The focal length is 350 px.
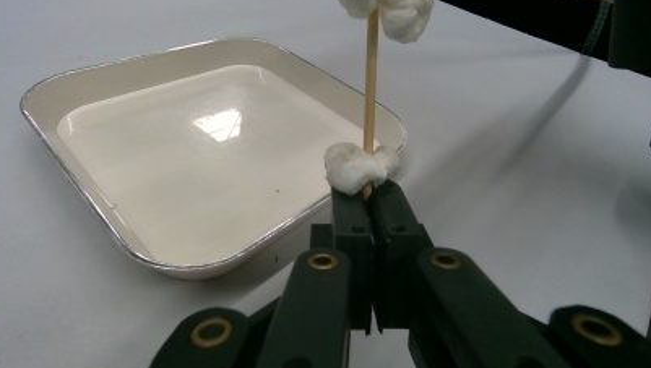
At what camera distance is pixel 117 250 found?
0.13 metres

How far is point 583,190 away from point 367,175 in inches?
7.14

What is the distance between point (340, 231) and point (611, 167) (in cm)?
23.9

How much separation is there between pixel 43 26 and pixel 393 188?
0.30 meters

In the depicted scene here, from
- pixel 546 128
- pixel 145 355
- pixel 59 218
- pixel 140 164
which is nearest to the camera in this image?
pixel 145 355

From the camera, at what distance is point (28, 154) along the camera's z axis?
16.0cm

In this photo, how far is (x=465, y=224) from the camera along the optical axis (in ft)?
0.56

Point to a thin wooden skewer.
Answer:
(370, 88)

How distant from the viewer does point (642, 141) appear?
0.857 feet

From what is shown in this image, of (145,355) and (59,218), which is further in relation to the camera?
(59,218)

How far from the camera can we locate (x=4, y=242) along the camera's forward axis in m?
0.13

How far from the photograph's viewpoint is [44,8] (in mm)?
272

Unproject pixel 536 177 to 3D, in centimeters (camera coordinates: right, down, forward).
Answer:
(12.5, -0.4, 20.8)

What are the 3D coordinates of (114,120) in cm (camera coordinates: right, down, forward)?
(-11.1, -3.3, 18.3)

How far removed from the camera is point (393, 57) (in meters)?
0.31

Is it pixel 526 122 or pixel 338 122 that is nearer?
pixel 338 122

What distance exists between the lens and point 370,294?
3.10 inches

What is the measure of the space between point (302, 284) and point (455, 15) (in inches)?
18.66
